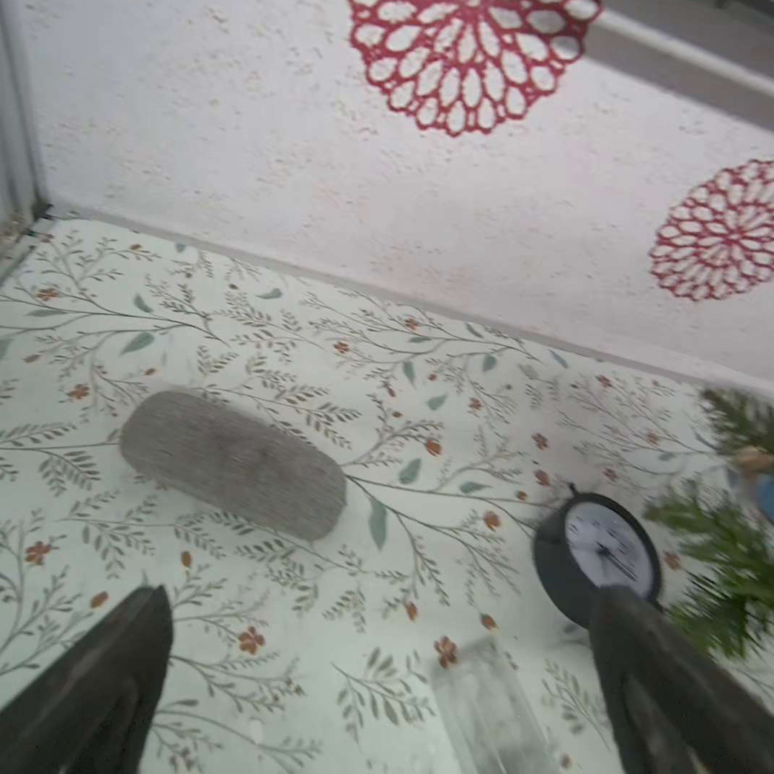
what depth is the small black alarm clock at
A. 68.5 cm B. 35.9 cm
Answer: B.
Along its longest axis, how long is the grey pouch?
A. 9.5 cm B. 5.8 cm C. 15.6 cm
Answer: C.
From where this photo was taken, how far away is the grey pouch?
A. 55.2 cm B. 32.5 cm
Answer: B.
